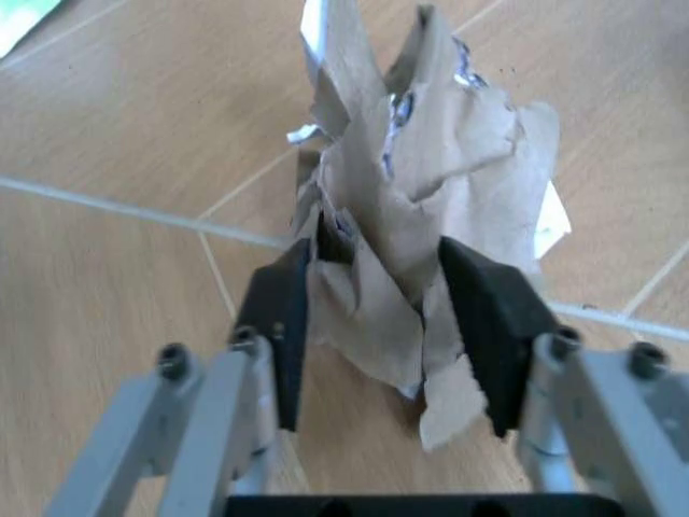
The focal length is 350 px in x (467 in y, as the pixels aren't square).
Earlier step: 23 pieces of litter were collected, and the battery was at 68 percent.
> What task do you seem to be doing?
Picking up litter
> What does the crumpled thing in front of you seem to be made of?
It seems to be made of paper or thin card, with some shiny, foil-like bits.
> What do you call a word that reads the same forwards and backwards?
A palindrome
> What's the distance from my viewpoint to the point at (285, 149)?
0.173 m
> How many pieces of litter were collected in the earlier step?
23 pieces of litter were collected.
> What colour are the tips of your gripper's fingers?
Black
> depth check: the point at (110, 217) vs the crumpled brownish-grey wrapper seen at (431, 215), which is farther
The point at (110, 217)
